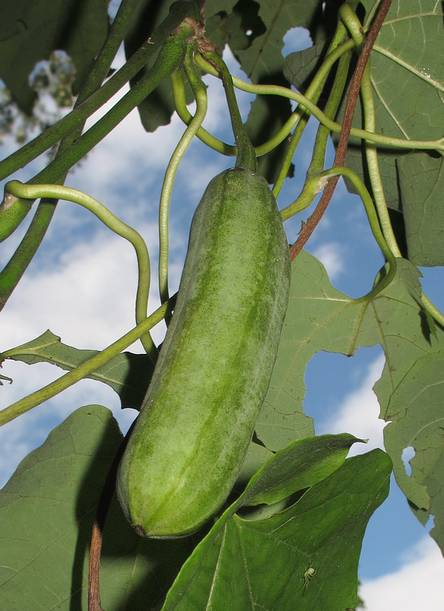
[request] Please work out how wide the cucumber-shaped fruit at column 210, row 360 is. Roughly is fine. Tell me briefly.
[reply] Roughly 27 mm.
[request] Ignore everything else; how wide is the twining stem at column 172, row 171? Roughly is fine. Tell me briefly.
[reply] 3 mm
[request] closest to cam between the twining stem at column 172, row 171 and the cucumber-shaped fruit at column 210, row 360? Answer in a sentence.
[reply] That's the cucumber-shaped fruit.
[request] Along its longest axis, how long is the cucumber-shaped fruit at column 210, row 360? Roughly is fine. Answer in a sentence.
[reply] I make the cucumber-shaped fruit at column 210, row 360 about 92 mm.
